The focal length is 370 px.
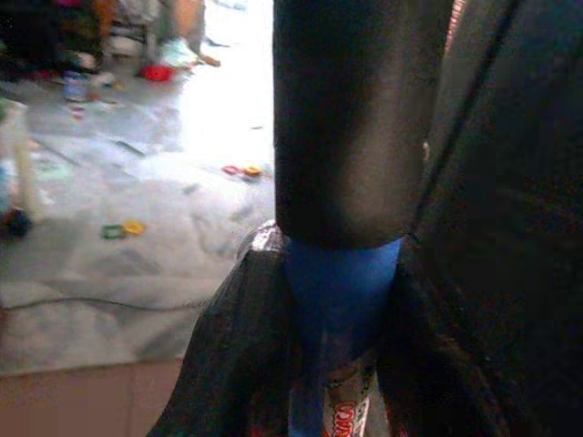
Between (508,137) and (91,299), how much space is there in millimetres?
1128

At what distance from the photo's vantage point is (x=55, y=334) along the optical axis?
94.2 cm

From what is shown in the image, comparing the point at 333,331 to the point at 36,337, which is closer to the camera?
the point at 333,331

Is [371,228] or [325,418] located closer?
[371,228]

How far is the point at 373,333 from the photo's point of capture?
7.3 cm

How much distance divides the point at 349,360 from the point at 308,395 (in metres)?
0.015

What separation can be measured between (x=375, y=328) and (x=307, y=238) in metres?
0.025

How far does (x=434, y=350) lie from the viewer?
0.061 meters

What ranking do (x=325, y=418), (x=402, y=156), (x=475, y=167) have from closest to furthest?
(x=402, y=156), (x=325, y=418), (x=475, y=167)

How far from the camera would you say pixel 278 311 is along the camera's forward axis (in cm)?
6.1

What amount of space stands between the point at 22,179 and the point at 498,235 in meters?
1.363

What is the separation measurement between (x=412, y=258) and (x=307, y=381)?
34mm

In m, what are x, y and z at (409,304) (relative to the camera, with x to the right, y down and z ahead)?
(0.021, 0.016, 0.067)

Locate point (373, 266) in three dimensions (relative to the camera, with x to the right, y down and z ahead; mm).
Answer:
(14, 9, 64)

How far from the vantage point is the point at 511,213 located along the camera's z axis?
810 mm

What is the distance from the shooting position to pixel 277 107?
0.063m

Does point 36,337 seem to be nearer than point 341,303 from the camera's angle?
No

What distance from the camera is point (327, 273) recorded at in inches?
2.53

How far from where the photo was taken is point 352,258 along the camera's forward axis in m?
0.063

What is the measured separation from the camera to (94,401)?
83.2 centimetres

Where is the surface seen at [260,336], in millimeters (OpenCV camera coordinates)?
(-5, 19, 58)

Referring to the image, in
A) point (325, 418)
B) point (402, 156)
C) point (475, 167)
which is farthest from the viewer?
point (475, 167)

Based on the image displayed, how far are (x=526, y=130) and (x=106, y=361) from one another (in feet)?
3.547
